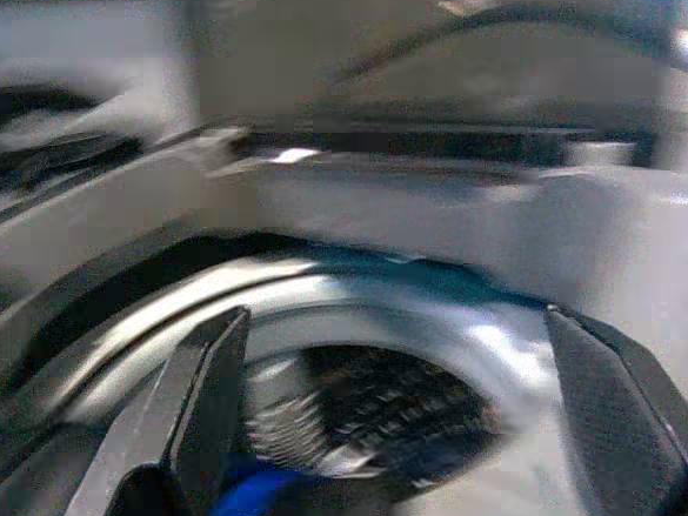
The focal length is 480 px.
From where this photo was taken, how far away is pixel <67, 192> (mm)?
413 millimeters
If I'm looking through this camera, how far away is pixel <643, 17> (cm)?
23.3 centimeters
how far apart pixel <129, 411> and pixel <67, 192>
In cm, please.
40.4 centimeters
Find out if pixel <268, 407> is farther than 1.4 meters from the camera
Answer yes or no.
no
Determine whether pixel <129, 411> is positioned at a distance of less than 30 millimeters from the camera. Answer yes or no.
no
